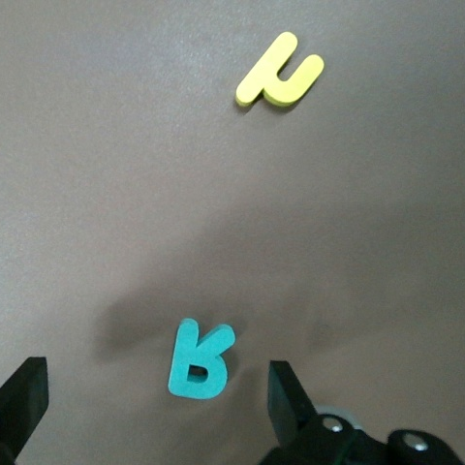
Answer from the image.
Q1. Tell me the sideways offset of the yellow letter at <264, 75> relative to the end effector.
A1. right by 4.5 centimeters

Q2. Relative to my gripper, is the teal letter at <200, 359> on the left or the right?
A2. right

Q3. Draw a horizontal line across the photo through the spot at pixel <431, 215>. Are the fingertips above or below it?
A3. below

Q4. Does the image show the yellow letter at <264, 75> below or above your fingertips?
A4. above

